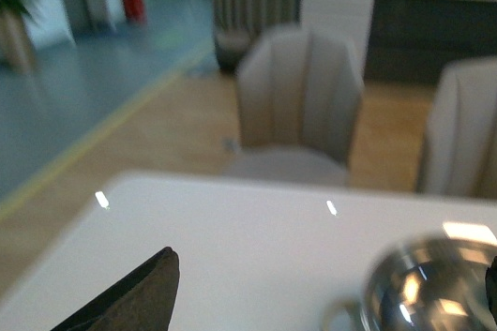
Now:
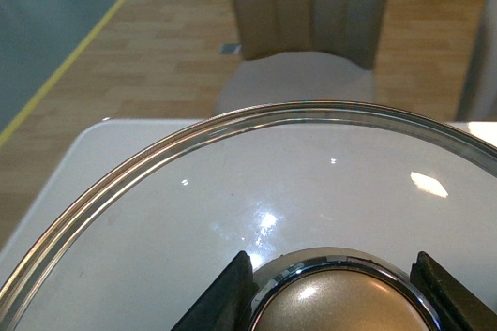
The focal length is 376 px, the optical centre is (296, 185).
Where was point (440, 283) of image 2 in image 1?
on the gripper
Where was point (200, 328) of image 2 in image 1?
on the gripper
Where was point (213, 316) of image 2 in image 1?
on the gripper
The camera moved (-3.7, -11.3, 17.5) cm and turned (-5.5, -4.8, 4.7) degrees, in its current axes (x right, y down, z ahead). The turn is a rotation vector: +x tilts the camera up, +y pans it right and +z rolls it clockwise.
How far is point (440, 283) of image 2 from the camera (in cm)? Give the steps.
Match in image 1: it moves with the camera, so can't triangulate
Depth by eye ~ 8.2 cm
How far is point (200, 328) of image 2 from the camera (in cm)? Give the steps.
Match in image 1: it moves with the camera, so can't triangulate
Depth by eye ~ 6.9 cm
